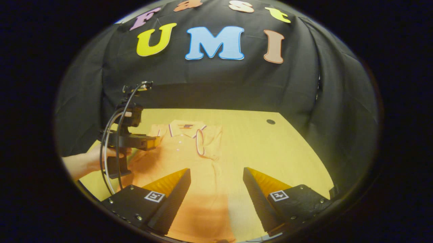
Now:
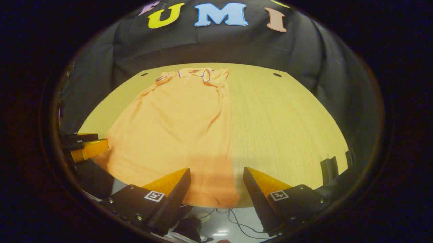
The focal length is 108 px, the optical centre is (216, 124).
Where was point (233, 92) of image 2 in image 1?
[228, 166]
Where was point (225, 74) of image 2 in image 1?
[219, 135]
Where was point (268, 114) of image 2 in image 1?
hidden
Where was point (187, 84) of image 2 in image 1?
[180, 152]
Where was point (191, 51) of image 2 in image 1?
[181, 94]
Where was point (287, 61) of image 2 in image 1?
[281, 101]
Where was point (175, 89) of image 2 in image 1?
[168, 159]
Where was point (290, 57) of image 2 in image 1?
[284, 95]
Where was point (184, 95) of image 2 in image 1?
hidden
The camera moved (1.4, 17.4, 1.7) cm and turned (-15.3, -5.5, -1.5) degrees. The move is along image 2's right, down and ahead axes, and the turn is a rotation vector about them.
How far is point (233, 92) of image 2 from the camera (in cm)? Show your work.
Match in image 1: (228, 166)
Lens distortion: too large to triangulate
Depth ≈ 32.1 cm
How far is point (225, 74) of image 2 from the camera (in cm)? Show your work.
Match in image 1: (219, 135)
Lens distortion: too large to triangulate
Depth ≈ 41.5 cm
